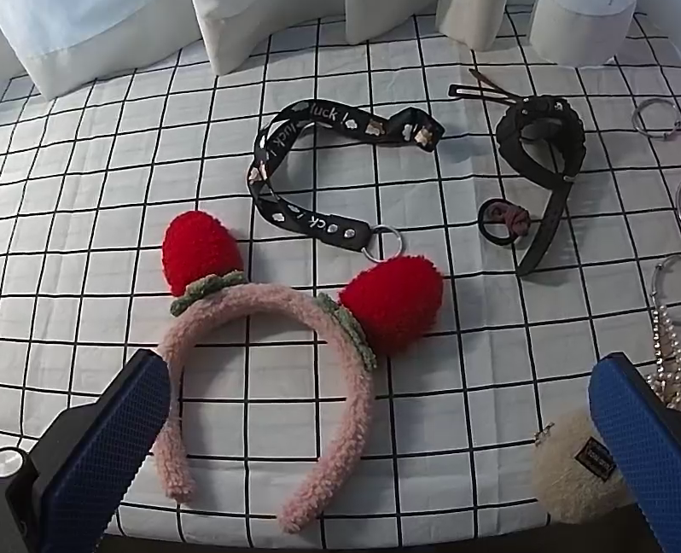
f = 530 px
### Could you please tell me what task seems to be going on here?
Possibly picking up or sorting small accessories

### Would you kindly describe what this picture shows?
A gripper with two blue-padded fingers is held over a checked cloth where a fluffy headband, a black patterned strap, a black watch and other small accessories are laid out.

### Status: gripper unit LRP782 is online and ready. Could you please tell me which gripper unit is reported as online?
LRP782

### Is the black lanyard near (260, 177) located more distant from the camera compared to the pink fluffy headband near (265, 300)?
Yes.

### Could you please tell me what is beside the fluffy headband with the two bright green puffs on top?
The puffs are actually red; a black strap lies beside it.

